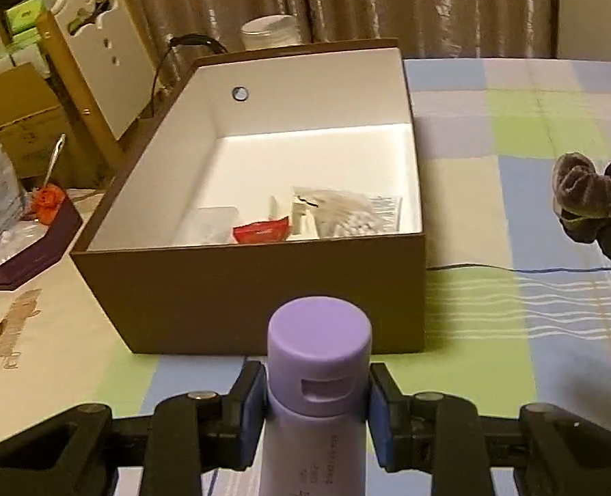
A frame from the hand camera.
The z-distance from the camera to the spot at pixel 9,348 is 82 cm.
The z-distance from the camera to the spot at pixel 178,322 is 37 cm.
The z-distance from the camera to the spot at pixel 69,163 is 115 cm.
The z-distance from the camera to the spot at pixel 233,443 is 10 cm.
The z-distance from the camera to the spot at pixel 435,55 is 162 cm.
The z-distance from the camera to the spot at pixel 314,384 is 12 cm.
